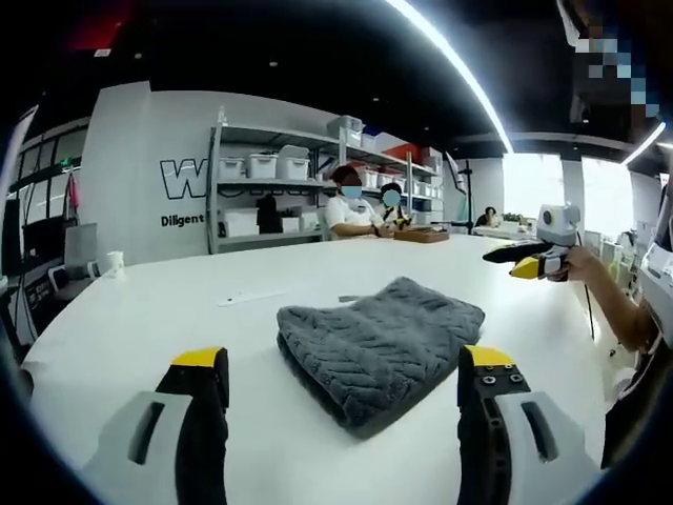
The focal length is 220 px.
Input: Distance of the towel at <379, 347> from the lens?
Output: 0.206 m
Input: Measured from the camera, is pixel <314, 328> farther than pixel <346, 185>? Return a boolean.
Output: false
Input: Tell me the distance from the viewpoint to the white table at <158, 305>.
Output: 0.333 m
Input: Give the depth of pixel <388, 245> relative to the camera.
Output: 1.123 m
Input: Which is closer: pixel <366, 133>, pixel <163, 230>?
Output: pixel <163, 230>
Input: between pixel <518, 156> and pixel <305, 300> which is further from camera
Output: pixel <518, 156>
